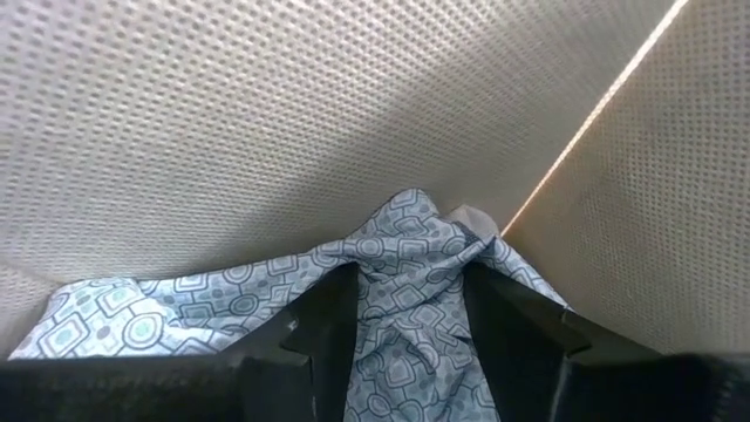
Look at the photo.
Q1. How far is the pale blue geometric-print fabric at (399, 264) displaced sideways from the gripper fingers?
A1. 5 mm left

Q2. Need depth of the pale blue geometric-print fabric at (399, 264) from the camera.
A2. 103 mm

